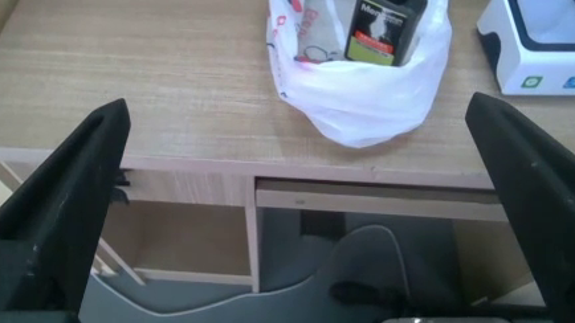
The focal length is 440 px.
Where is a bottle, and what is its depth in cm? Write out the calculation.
Pixel: (392, 1)
Opposite edges: (356, 1), (419, 17)
Size in the image = sqrt((419 - 356)^2 + (17 - 1)^2) = 65 px
Real size: about 6.2 cm
Depth = focal length * real size / size in the image = 440 * 6.2 / 65 = 42.0 cm
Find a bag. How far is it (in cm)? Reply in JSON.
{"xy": [366, 101], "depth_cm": 39.7}
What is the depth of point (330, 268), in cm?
106.4
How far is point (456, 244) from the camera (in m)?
1.09
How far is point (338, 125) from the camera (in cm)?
40.8
